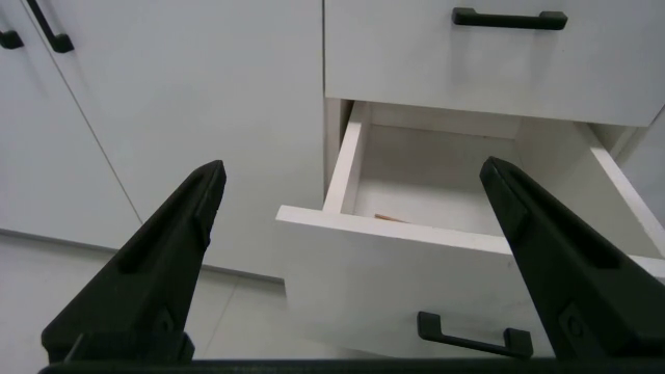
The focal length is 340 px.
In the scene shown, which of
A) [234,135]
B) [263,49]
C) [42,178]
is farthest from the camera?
[42,178]

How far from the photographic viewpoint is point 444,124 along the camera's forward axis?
0.649 m

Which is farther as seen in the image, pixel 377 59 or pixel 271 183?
pixel 271 183

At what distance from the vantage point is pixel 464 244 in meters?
0.262

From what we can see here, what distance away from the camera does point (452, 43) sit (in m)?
0.359

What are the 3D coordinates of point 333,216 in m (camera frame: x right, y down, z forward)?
(0.002, 0.019, 0.283)

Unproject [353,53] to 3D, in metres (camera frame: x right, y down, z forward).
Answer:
(0.027, -0.160, 0.385)

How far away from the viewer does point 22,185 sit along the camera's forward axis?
661 millimetres

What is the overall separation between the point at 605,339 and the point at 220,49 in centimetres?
43.8

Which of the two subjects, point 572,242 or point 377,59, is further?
point 377,59

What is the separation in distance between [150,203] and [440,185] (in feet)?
1.687

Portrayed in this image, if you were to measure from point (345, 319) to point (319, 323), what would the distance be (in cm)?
3.2

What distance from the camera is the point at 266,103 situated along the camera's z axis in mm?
445

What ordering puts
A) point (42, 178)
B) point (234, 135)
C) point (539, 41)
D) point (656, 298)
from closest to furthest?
point (656, 298)
point (539, 41)
point (234, 135)
point (42, 178)

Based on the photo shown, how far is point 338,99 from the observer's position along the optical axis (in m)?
0.428

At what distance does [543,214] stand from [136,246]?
0.368 feet

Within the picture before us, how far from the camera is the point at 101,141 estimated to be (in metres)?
0.546

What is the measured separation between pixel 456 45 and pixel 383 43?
7.7 centimetres

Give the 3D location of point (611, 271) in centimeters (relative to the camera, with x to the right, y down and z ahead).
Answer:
(6.5, 1.8, 7.8)

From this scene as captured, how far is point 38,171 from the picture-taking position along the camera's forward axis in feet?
2.053

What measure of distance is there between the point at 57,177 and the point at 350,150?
1.867 feet

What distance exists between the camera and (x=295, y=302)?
1.148 ft
